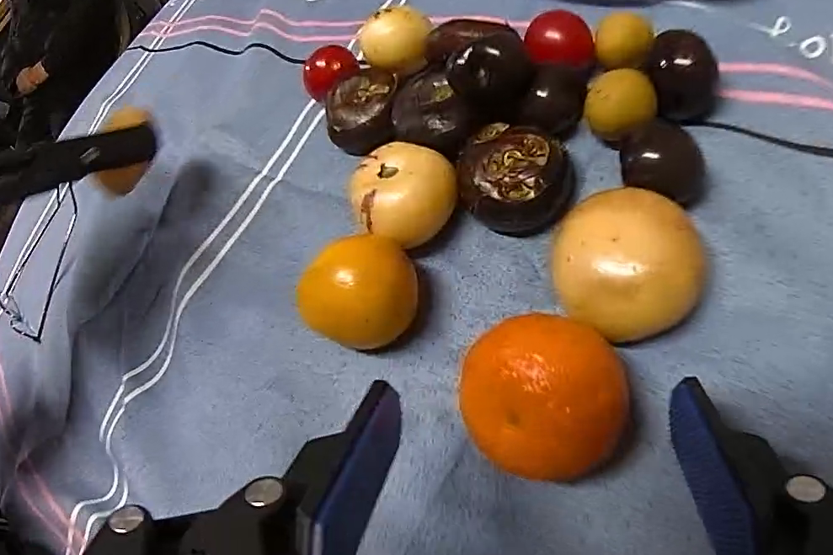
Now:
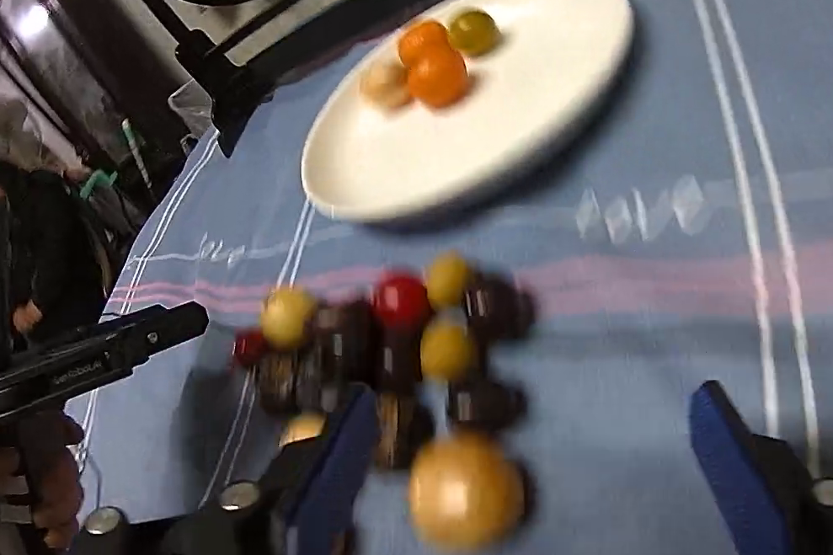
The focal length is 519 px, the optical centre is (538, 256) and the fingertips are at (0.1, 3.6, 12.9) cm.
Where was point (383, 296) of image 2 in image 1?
[541, 33]
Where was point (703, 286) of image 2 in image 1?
out of view
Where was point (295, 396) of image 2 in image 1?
[388, 121]
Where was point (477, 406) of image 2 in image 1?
[662, 156]
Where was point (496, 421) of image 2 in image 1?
[681, 181]
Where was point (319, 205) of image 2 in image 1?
out of view
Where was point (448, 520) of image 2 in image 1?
[609, 285]
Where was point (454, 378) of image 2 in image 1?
[632, 127]
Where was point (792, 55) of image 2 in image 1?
out of view
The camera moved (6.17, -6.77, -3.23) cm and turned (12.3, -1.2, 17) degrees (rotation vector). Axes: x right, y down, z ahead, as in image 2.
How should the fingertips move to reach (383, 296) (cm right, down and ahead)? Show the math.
Match in image 1: (541, 33)
Lens distortion: too large to triangulate
Depth ≈ 25.0 cm
Right of the camera ≈ -7.7 cm
Down from the camera ≈ 2.0 cm
From the fingertips = (right, down, depth) - fingertips = (-7.7, 2.0, 25.0) - (0.1, 3.6, 12.9) = (-7.8, -1.6, 12.1) cm
Between the fingers? no
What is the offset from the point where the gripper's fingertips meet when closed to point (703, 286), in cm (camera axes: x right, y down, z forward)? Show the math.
Match in image 1: out of view, so can't triangulate
Depth ≈ 20.1 cm
Right of the camera ≈ 6.7 cm
Down from the camera ≈ 1.2 cm
From the fingertips = (right, down, depth) - fingertips = (6.7, 1.2, 20.1) - (0.1, 3.6, 12.9) = (6.6, -2.4, 7.2) cm
Between the fingers? no
